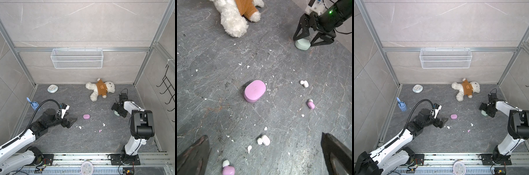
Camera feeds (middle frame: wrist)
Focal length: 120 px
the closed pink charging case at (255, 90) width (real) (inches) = 1.6
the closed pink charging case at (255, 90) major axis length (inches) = 2.4
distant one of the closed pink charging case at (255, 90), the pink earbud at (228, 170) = closed pink charging case
